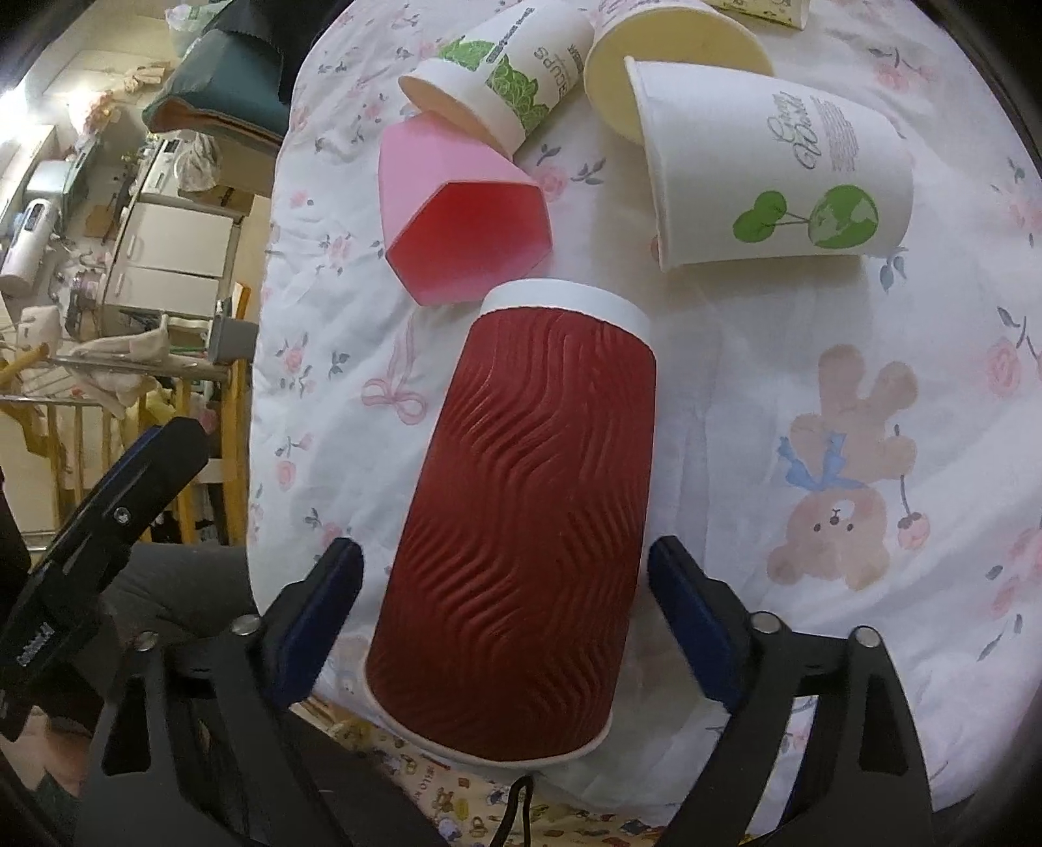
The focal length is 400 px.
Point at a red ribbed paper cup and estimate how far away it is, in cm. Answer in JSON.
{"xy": [493, 660], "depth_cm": 7.8}
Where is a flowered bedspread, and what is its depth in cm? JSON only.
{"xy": [848, 445], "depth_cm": 9.1}
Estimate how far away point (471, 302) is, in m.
0.177
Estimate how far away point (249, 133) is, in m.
0.331
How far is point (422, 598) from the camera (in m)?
0.088
